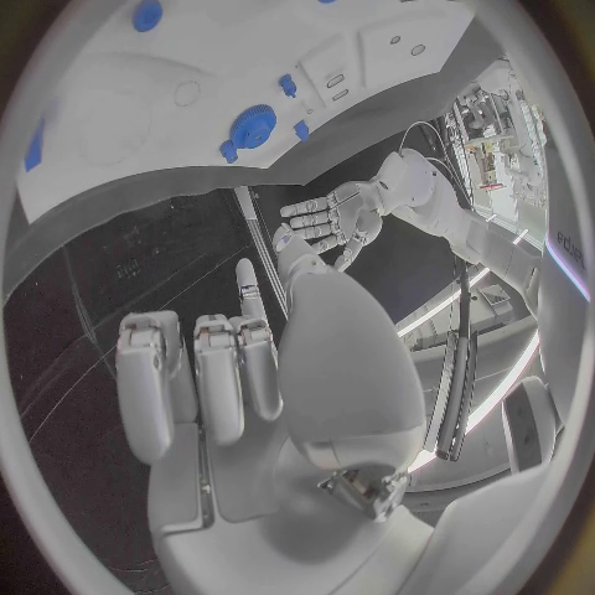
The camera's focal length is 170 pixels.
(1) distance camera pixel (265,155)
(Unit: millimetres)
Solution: 277
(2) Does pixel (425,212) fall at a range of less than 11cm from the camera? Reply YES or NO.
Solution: NO.
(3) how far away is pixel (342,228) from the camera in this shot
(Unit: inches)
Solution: 11.9
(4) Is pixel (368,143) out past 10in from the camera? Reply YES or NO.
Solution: YES.
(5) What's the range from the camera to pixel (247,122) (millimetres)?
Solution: 147
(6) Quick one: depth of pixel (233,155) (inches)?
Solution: 7.3
